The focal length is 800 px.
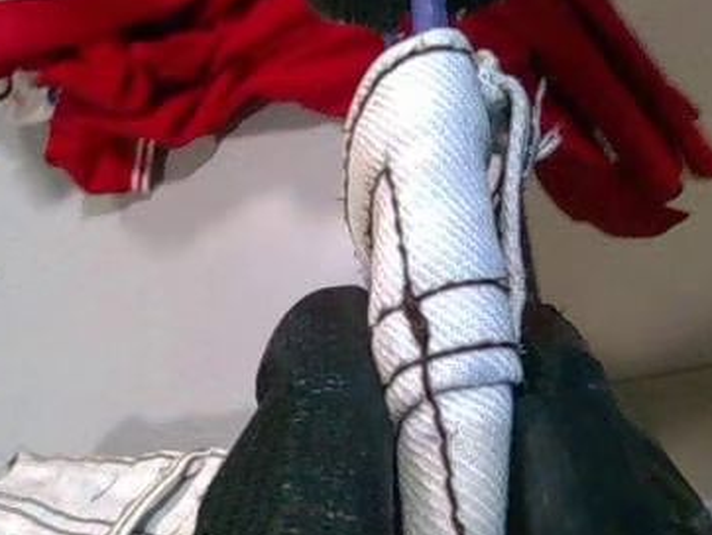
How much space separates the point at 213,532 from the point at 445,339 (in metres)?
0.023

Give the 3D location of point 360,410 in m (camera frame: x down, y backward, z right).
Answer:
(0.011, -0.065, 0.000)

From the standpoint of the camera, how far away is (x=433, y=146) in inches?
2.81

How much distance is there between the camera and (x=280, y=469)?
0.199 ft

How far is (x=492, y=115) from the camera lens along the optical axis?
0.263 ft

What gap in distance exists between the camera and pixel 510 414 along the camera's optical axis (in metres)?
0.066

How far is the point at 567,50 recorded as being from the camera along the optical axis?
36.2 centimetres

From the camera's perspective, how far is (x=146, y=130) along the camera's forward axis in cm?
40.9

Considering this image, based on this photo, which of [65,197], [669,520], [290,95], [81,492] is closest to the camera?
[669,520]

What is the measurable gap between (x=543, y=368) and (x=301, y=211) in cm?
31.1

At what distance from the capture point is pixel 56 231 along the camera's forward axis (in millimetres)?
493

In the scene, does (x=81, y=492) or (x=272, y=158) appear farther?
(x=272, y=158)

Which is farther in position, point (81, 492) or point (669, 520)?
point (81, 492)

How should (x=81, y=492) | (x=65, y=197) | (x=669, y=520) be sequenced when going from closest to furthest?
(x=669, y=520) < (x=81, y=492) < (x=65, y=197)

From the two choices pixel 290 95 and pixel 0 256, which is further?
pixel 0 256

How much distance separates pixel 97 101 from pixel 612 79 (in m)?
0.256

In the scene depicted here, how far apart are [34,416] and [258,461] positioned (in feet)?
1.431

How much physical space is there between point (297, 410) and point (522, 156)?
35 mm

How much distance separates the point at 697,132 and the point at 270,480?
42.5 centimetres

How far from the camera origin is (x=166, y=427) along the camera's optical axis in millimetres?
390

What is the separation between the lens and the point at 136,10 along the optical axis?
38.1cm

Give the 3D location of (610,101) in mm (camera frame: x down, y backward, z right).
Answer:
(-81, -390, 125)

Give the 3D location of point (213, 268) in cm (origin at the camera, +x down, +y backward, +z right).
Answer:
(0.0, -40.2, -7.1)
